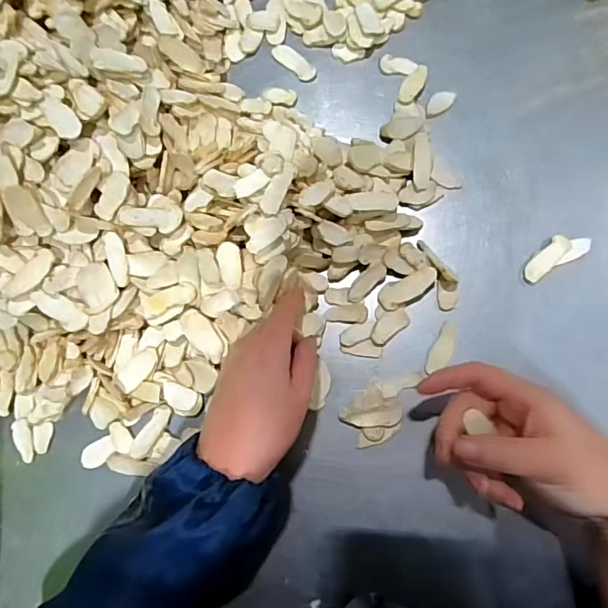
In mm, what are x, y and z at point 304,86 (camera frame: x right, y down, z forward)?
(0, -196, 436)

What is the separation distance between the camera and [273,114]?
0.42m

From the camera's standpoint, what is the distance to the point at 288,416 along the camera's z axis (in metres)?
0.32

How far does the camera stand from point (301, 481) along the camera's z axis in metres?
0.39

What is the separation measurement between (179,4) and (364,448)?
40.9 centimetres

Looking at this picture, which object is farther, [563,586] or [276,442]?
[563,586]

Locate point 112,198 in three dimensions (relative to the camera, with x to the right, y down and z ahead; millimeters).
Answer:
(-154, -85, 390)

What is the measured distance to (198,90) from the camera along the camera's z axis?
41.9 centimetres

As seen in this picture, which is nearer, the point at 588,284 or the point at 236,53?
the point at 588,284

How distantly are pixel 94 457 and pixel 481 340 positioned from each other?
0.34 metres

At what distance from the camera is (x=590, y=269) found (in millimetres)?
389

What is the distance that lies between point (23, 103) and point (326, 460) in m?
0.35

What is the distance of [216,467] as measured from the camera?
0.30 meters

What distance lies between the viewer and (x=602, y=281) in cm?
38.7

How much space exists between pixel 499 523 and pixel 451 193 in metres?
0.27

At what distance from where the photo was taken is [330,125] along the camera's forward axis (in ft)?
1.41

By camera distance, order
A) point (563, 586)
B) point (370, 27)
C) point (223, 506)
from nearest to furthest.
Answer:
point (223, 506) → point (563, 586) → point (370, 27)

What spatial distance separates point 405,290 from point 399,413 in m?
0.10

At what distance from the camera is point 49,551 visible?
410mm

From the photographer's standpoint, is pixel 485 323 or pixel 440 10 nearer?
pixel 485 323

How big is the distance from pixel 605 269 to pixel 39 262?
44.5 cm

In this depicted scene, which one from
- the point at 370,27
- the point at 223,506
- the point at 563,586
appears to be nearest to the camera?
the point at 223,506

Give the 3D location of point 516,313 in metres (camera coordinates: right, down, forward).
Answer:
(0.172, 0.008, 0.392)
